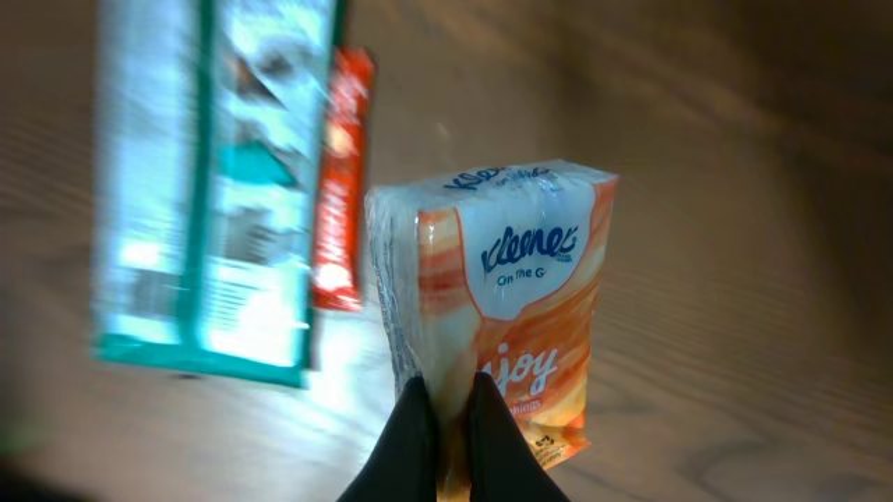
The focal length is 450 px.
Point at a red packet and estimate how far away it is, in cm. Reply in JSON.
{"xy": [336, 251], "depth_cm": 28.1}
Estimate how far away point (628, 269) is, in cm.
28.6
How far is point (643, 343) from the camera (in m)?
0.292
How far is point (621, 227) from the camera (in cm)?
28.2
